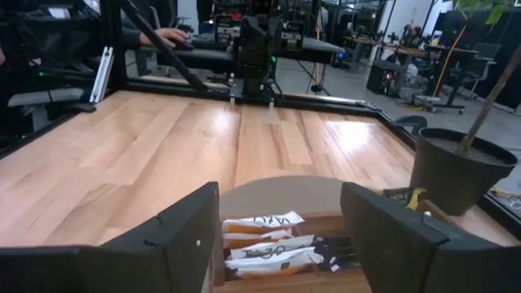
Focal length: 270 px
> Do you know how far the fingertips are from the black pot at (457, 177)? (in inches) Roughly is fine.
Approx. 14 inches
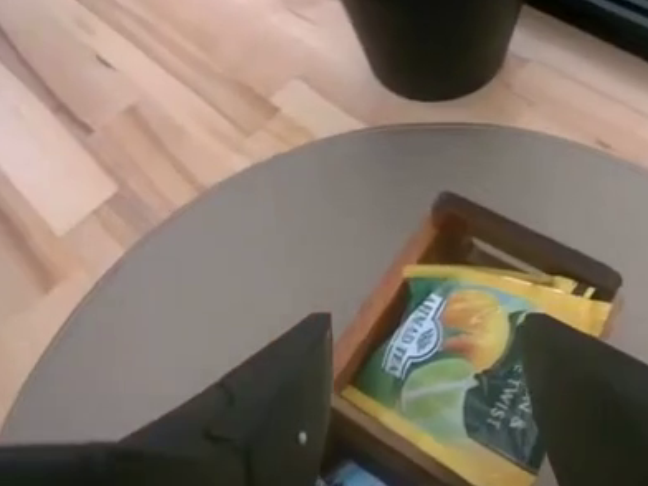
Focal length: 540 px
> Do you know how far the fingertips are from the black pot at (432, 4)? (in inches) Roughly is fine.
Approx. 7 inches
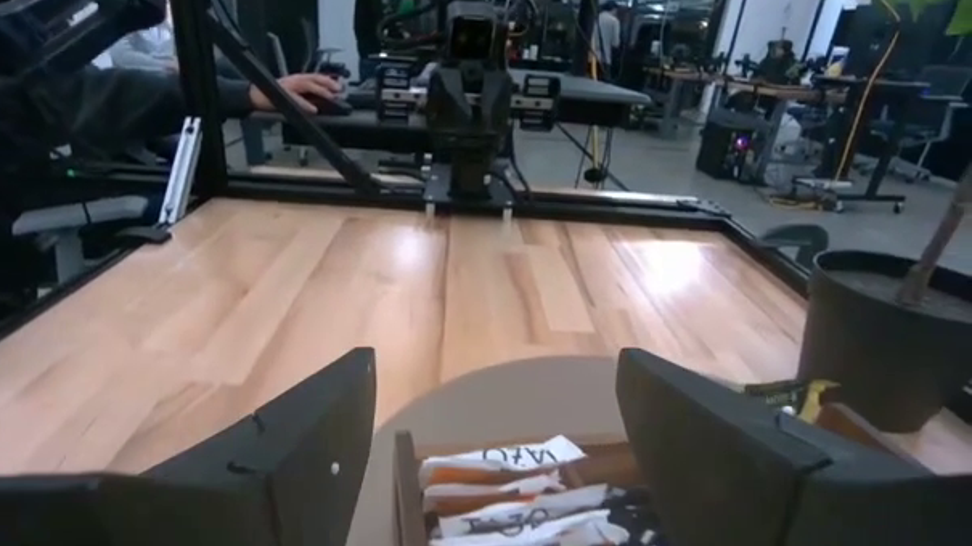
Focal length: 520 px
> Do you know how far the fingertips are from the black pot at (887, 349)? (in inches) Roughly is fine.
Approx. 14 inches
